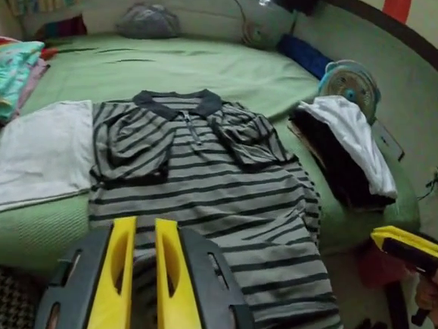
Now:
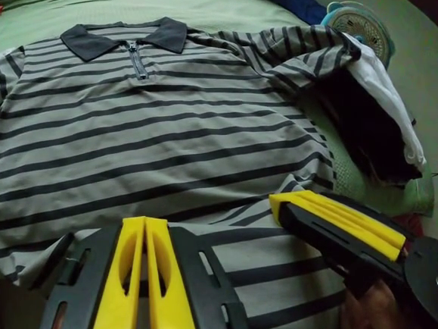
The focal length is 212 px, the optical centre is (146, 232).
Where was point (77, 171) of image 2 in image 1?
[166, 203]
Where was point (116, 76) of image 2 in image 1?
[182, 142]
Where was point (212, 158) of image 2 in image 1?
[243, 199]
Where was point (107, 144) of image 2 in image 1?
[183, 187]
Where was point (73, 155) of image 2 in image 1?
[162, 193]
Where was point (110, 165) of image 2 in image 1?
[185, 201]
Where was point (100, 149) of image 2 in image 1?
[179, 190]
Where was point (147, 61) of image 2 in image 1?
[199, 130]
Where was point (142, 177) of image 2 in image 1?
[205, 209]
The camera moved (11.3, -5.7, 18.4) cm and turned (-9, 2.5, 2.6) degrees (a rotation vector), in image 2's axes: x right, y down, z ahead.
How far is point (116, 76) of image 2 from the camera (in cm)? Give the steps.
Same point in image 1: (182, 142)
Lens distortion: too large to triangulate
Depth ≈ 31.4 cm
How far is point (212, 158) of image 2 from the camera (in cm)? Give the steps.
Same point in image 1: (243, 199)
Lens distortion: too large to triangulate
Depth ≈ 27.3 cm
